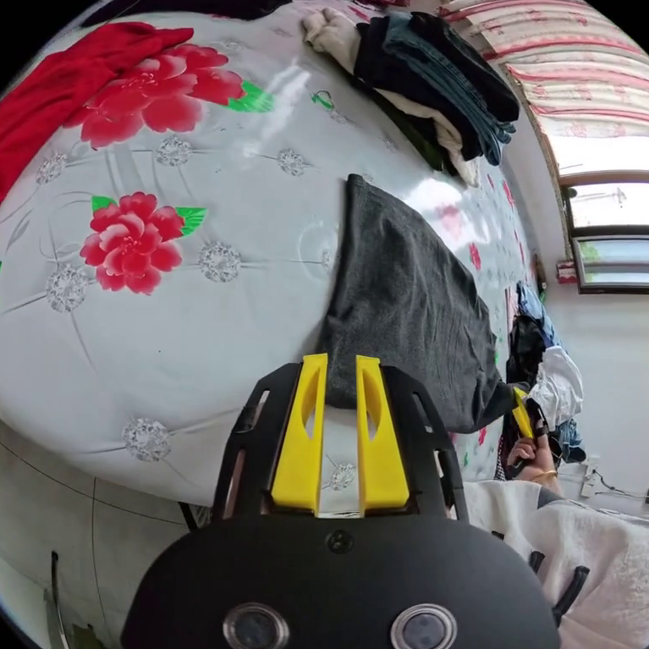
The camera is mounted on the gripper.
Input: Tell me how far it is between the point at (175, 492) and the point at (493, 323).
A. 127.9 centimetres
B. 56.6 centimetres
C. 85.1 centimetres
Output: C. 85.1 centimetres
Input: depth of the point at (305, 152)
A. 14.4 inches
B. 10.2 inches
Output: B. 10.2 inches
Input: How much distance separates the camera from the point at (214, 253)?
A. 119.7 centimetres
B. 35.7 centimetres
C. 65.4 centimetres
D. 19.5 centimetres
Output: D. 19.5 centimetres
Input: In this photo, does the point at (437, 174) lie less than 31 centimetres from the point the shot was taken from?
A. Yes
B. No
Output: B. No
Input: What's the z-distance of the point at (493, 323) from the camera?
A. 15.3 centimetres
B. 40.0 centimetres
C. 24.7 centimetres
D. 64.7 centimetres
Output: D. 64.7 centimetres
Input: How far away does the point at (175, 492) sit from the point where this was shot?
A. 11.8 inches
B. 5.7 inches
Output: B. 5.7 inches
